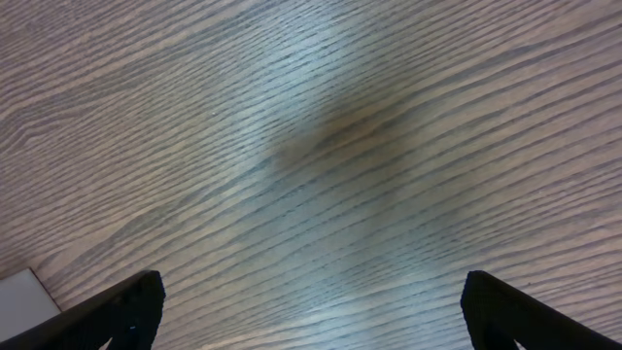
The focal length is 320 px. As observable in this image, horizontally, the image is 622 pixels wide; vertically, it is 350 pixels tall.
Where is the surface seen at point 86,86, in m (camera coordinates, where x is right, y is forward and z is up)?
(-0.149, 0.210, 0.059)

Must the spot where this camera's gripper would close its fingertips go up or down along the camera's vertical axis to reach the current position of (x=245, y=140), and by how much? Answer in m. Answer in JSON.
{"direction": "up", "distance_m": 0.057}

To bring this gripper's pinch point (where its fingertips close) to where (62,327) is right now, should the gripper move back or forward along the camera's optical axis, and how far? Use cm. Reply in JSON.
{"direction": "back", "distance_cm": 3.4}

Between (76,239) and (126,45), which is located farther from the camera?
(76,239)

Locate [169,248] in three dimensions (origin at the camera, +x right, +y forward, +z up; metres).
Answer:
(-0.104, 0.237, -0.056)

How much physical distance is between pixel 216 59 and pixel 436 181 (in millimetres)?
163

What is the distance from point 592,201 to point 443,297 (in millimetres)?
115

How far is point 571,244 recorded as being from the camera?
21.2 cm

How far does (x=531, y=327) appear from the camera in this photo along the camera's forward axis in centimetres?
6.6

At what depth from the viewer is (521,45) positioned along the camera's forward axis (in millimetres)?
184

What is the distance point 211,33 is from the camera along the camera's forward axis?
0.196m

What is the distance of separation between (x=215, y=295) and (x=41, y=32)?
0.708 ft

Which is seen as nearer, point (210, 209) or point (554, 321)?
point (554, 321)

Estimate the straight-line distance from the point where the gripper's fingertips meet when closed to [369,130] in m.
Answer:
0.131

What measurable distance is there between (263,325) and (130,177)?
0.150 meters

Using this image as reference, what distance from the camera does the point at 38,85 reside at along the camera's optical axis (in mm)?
212

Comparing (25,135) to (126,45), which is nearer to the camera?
(126,45)

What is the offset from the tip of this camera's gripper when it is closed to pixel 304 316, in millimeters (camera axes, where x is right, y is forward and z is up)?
(-3, 148, -75)

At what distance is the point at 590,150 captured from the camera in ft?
0.643

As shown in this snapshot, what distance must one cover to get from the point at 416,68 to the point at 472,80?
0.115 ft

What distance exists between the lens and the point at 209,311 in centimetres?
24.8

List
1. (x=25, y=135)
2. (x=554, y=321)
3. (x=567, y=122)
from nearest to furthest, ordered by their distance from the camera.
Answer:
1. (x=554, y=321)
2. (x=567, y=122)
3. (x=25, y=135)

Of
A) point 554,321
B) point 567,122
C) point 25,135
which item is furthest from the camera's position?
point 25,135

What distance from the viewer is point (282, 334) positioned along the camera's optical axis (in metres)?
0.249

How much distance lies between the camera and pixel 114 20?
19.8 centimetres

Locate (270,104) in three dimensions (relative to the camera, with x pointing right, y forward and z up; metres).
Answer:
(-0.024, 0.204, 0.045)

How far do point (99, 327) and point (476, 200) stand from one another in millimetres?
213
